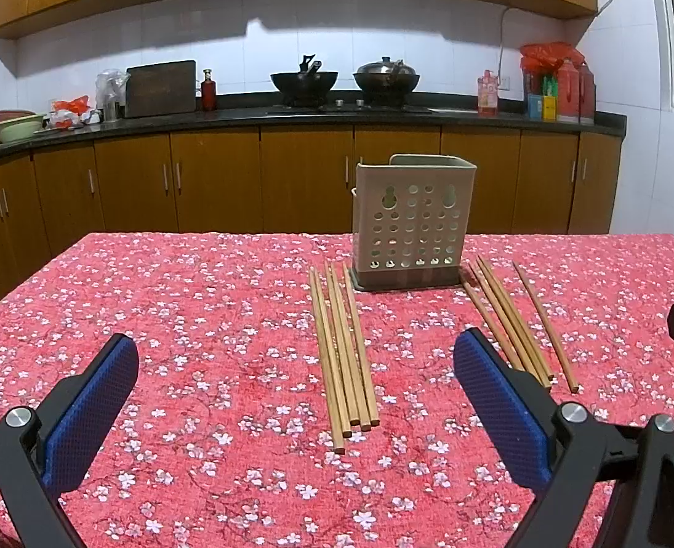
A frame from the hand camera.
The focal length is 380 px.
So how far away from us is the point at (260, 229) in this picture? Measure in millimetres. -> ~1580 millimetres.
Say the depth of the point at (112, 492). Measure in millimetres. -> ~177 millimetres.
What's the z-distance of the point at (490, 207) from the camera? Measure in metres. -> ~1.647 metres.
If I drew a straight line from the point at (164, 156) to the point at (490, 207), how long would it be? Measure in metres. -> ~1.460 metres.
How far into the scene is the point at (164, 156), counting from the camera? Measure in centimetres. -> ~139.0 centimetres.
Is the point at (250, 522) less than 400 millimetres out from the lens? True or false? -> True.
